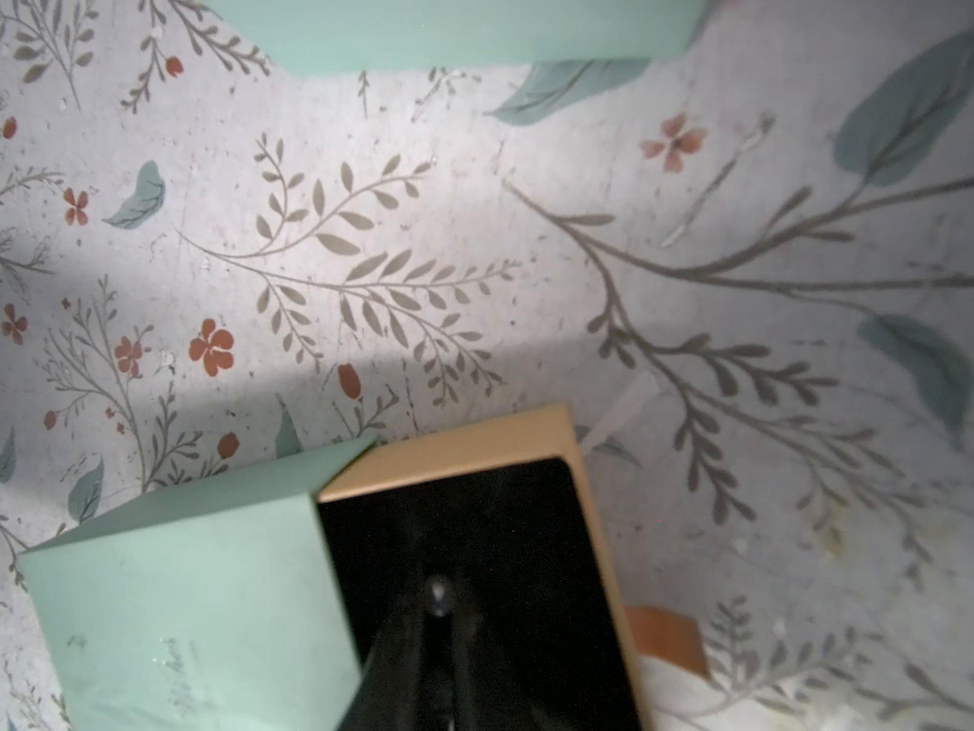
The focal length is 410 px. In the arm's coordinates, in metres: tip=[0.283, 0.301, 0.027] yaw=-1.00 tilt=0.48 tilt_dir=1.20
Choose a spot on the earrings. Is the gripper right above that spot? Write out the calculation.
Earrings: pixel (438, 595)
Where the gripper would land: (464, 554)
Offset right in the picture ≈ 0.002 m
Offset up in the picture ≈ 0.006 m, ignoring height (the point only appears below the landing spot because of the viewpoint)
Picture right, in the arm's axes = (cos(yaw), sin(yaw)) = (cos(-1.00), sin(-1.00)) = (0.540, -0.841)
Picture up, in the arm's axes = (-sin(yaw), cos(yaw)) = (0.841, 0.540)
Move = offset right × picture right + offset up × picture up = 0.002 × (0.540, -0.841) + 0.006 × (0.841, 0.540) = (0.006, 0.002) m
Goal = tip + move = (0.283, 0.301) + (0.006, 0.002) = (0.289, 0.303) m
Distance to move = √(0.006² + 0.002²) = 0.006 m
Lined up (within 0.02 m)? 0.006 < 0.02, so yes
